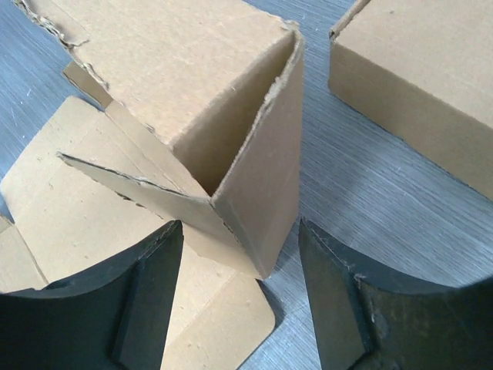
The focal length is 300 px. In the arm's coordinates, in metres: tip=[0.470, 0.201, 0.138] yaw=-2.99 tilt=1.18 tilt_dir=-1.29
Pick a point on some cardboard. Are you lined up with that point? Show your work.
Cardboard: pixel (411, 63)
Spot straight below the gripper: (237, 224)
Error right in the picture ≈ 0.104 m
Error up in the picture ≈ 0.110 m
Picture right, in the arm's axes = (cos(yaw), sin(yaw)) = (cos(-2.99), sin(-2.99)) = (-0.989, -0.151)
Picture up, in the arm's axes = (-sin(yaw), cos(yaw)) = (0.151, -0.989)
Move = error right × picture right + error up × picture up = 0.104 × (-0.989, -0.151) + 0.110 × (0.151, -0.989) = (-0.086, -0.124) m
New position = tip + move = (0.470, 0.201) + (-0.086, -0.124) = (0.384, 0.077) m
Length of the move = √((-0.086)² + (-0.124)²) = 0.151 m
Lined up (within 0.02 m)? 0.151 ≥ 0.02, so no
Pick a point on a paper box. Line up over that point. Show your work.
Paper box: pixel (74, 223)
Spot straight below the gripper: (237, 224)
Error right in the picture ≈ -0.235 m
Error up in the picture ≈ 0.033 m
Picture right, in the arm's axes = (cos(yaw), sin(yaw)) = (cos(-2.99), sin(-2.99)) = (-0.989, -0.151)
Picture up, in the arm's axes = (-sin(yaw), cos(yaw)) = (0.151, -0.989)
Move = error right × picture right + error up × picture up = -0.235 × (-0.989, -0.151) + 0.033 × (0.151, -0.989) = (0.237, 0.003) m
New position = tip + move = (0.470, 0.201) + (0.237, 0.003) = (0.707, 0.204) m
Length of the move = √(0.237² + 0.003²) = 0.237 m
Lined up before the move (within 0.02 m)? 0.237 ≥ 0.02, so no
